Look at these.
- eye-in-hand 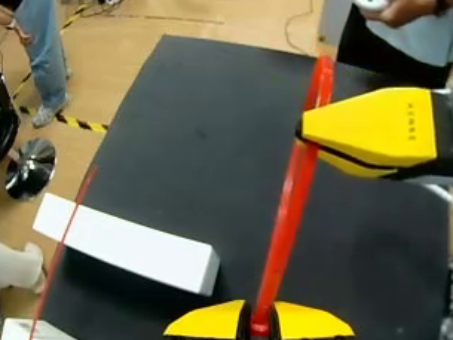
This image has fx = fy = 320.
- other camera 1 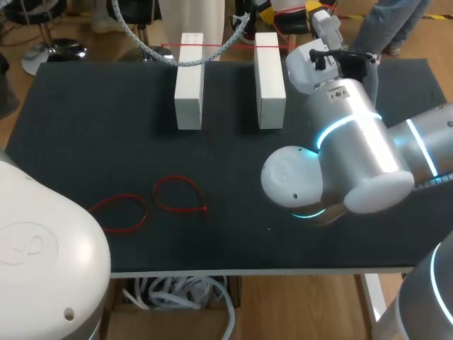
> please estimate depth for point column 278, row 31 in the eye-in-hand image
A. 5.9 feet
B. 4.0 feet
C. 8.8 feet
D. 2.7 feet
A
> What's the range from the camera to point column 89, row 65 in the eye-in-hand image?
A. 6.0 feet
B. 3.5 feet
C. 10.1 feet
A
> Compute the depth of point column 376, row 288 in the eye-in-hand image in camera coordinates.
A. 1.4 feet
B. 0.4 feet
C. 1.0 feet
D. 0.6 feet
A
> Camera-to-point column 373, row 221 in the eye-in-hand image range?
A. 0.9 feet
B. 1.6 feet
B
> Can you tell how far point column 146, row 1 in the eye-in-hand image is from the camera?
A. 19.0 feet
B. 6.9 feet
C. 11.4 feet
B
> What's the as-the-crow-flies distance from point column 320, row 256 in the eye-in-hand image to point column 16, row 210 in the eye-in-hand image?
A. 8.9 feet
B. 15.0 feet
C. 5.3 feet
C
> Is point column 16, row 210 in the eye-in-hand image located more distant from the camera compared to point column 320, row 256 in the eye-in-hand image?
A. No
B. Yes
B
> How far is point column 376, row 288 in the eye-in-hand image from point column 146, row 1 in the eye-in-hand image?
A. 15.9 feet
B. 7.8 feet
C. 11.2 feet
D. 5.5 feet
B
